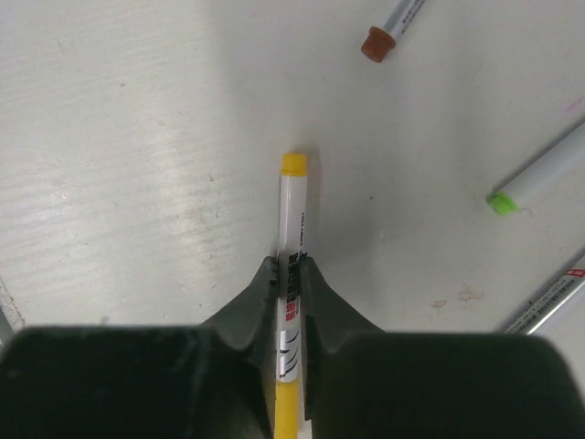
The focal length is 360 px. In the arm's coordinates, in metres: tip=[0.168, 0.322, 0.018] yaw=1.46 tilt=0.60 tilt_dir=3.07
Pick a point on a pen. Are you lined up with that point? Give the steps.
Pen: pixel (293, 174)
Going straight down, the gripper lands at: (290, 262)
Error right in the picture ~ 0.002 m
Error up in the picture ~ 0.038 m
Picture right, in the arm's axes = (cos(yaw), sin(yaw)) = (cos(1.46), sin(1.46)) = (0.111, 0.994)
Picture up, in the arm's axes = (-sin(yaw), cos(yaw)) = (-0.994, 0.111)
Move = error right * picture right + error up * picture up = 0.002 * (0.111, 0.994) + 0.038 * (-0.994, 0.111) = (-0.038, 0.006) m
Goal = tip + move = (0.168, 0.322) + (-0.038, 0.006) = (0.130, 0.328) m
Distance to move = sqrt((-0.038)**2 + 0.006**2) = 0.038 m
Lined up (within 0.02 m)? 0.038 >= 0.02, so no
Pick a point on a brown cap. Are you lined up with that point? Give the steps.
Brown cap: pixel (378, 43)
Going straight down, the gripper lands at: (290, 262)
Error right in the picture ~ 0.030 m
Error up in the picture ~ 0.083 m
Picture right, in the arm's axes = (cos(yaw), sin(yaw)) = (cos(1.46), sin(1.46)) = (0.111, 0.994)
Picture up, in the arm's axes = (-sin(yaw), cos(yaw)) = (-0.994, 0.111)
Move = error right * picture right + error up * picture up = 0.030 * (0.111, 0.994) + 0.083 * (-0.994, 0.111) = (-0.079, 0.039) m
Goal = tip + move = (0.168, 0.322) + (-0.079, 0.039) = (0.089, 0.361) m
Distance to move = sqrt((-0.079)**2 + 0.039**2) = 0.088 m
Lined up (within 0.02 m)? 0.088 >= 0.02, so no
